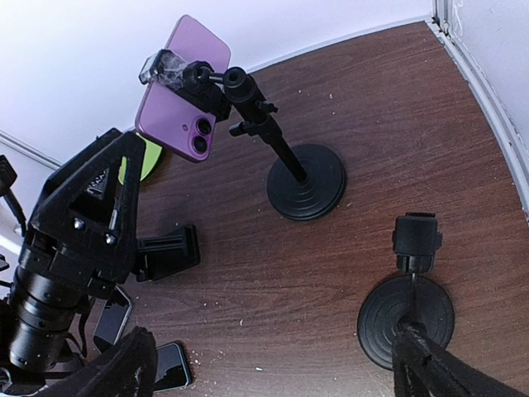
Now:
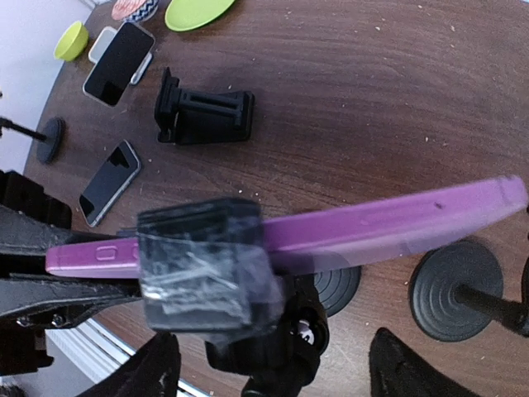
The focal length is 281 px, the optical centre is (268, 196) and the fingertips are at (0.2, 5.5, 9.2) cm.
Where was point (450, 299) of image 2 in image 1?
[397, 333]
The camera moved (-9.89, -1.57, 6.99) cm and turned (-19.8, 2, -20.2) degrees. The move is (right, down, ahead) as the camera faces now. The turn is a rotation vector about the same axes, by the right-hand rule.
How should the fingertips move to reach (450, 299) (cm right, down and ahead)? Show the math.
In image 1: (397, 333)
Lens distortion: too large to triangulate
Depth by eye ~ 23.1 cm
Right of the camera ~ 18.6 cm
Down from the camera ~ 10.5 cm
From the fingertips = (right, down, depth) - fingertips = (18.6, 10.5, 23.1) - (0.2, 5.5, 9.2) = (18.4, 5.0, 13.9) cm
Would closing now pinch that exact spot? no
